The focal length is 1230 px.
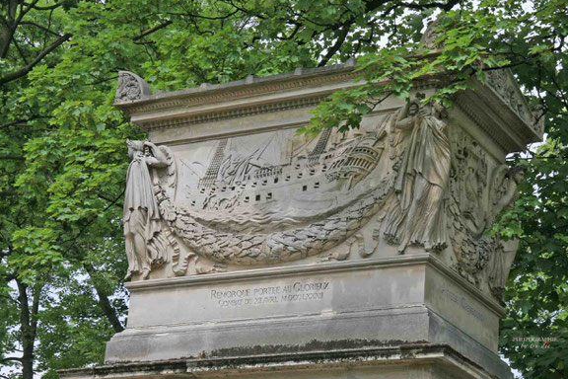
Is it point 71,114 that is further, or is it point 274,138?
point 71,114

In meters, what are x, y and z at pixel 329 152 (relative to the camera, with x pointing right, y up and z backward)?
(0.48, 0.39, -12.94)

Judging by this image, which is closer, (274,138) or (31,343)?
(274,138)

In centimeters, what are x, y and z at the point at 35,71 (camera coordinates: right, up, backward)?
(-379, 179, -1871)

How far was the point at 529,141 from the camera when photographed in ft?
46.6

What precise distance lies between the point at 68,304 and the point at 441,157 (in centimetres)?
1298

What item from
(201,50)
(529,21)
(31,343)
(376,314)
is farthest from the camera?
(31,343)

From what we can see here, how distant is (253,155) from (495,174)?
2686 mm

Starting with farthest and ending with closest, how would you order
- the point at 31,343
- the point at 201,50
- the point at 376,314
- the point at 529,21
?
the point at 31,343 → the point at 201,50 → the point at 529,21 → the point at 376,314

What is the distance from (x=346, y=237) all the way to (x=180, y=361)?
2.10m

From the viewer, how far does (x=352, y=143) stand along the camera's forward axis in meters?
12.8

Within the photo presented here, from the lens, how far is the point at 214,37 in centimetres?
1773

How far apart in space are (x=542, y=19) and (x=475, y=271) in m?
3.18

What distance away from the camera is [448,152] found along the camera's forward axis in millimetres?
12365

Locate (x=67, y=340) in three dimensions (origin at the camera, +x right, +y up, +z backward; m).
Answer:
(-4.19, -2.91, -23.76)

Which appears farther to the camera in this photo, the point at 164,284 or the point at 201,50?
the point at 201,50

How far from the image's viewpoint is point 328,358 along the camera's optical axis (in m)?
11.7

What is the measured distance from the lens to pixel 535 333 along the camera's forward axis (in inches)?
654

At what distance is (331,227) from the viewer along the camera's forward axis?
12.5 metres

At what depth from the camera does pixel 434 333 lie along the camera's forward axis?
1163cm

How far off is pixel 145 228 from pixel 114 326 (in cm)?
889

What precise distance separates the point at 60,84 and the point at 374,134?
7.24m

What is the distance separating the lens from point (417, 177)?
12286mm
